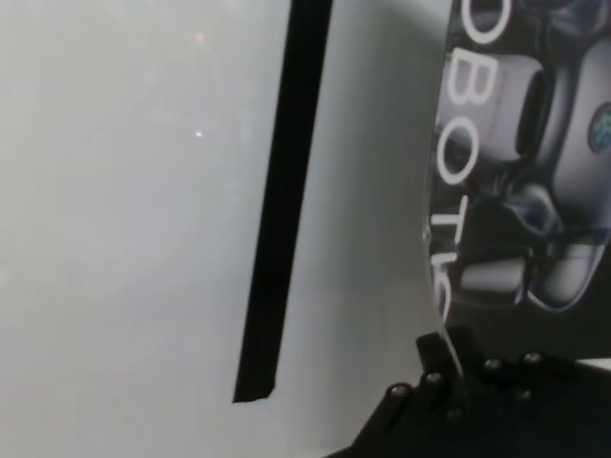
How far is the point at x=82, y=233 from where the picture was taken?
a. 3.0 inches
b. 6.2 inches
b
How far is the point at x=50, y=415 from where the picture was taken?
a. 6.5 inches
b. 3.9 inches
a
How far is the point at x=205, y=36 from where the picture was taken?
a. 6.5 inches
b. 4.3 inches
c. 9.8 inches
a
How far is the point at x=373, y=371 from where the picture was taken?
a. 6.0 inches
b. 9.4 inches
b
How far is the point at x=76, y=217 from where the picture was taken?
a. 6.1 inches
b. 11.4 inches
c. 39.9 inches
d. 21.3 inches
a
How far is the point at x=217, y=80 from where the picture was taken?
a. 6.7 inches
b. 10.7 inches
a
